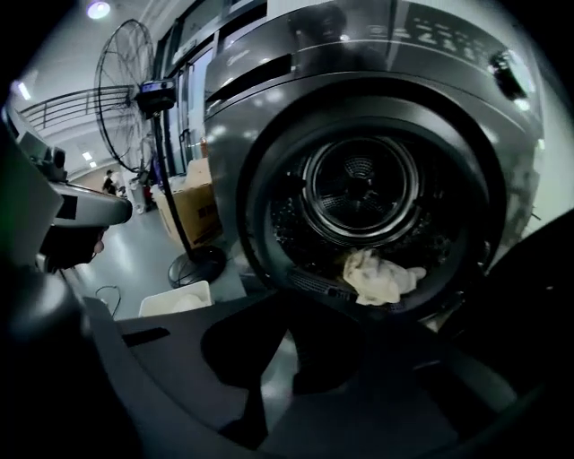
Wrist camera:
The point at column 216, row 224 appears at a camera distance of 114.6 centimeters.
Seen from the camera, the point at column 216, row 261 lies at a depth of 82.3 centimeters.
The camera sees the point at column 355, row 159 at a depth of 52.5 centimeters.
The estimated depth of the point at column 195, row 167 from the camera is 112.4 centimeters.
